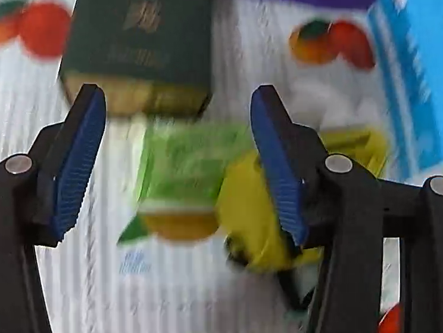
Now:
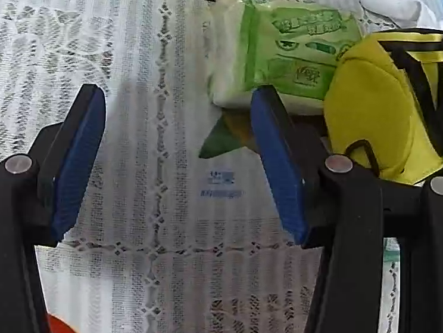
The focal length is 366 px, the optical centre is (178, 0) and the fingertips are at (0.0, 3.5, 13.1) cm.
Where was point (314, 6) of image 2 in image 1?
[207, 127]
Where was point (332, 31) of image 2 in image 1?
[223, 145]
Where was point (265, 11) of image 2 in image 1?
[161, 139]
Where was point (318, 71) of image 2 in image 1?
[208, 181]
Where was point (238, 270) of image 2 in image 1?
[151, 323]
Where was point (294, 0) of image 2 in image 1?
[192, 121]
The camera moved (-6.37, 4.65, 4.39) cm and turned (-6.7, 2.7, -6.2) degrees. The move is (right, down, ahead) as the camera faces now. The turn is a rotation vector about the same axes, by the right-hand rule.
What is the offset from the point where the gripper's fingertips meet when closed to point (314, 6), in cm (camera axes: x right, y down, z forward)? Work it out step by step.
Same point in image 1: (207, 127)
Lens distortion: small
Without the rotation = (207, 127) rotated by (6.7, -2.7, 6.2) degrees = (178, 82)
Parallax in x = 178 - 314 = -136 px
Pixels from centre = 178 - 178 = 0 px
Depth = (focal length * move right - pixels from centre * move ahead) / parallax = (366 * (-6.37) - 0 * 4.39) / (-136) = (-2331.42 - 0) / (-136) = -2331.42 / (-136) = 17.1 cm
Right of the camera: about 6.7 cm
Down from the camera: about 0.3 cm
Offset = (right, down, depth) - fingertips = (6.7, 0.3, 17.1) - (0.0, 3.5, 13.1) = (6.7, -3.2, 4.0) cm
Would the fingertips close on that exact spot? no
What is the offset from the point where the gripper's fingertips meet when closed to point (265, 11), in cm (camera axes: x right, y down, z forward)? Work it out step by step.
Same point in image 1: (161, 139)
Lens distortion: small
Without the rotation = (161, 139) rotated by (6.7, -2.7, 6.2) degrees = (132, 89)
Parallax in x = 132 - 265 = -133 px
Pixels from centre = 132 - 178 = -46 px
Depth = (focal length * move right - pixels from centre * move ahead) / parallax = (366 * (-6.37) - (-46) * 4.39) / (-133) = (-2331.42 - (-201.94)) / (-133) = -2129.48 / (-133) = 16.0 cm
Right of the camera = (x - centre x) * depth / focal length = (265 - 178) * 16.0 / 366 = 3.8 cm
Down from the camera = (y - centre y) * depth / focal length = (11 - 0) * 16.0 / 366 = 0.5 cm
Offset = (right, down, depth) - fingertips = (3.8, 0.5, 16.0) - (0.0, 3.5, 13.1) = (3.8, -3.0, 2.9) cm
Would the fingertips close on that exact spot? no
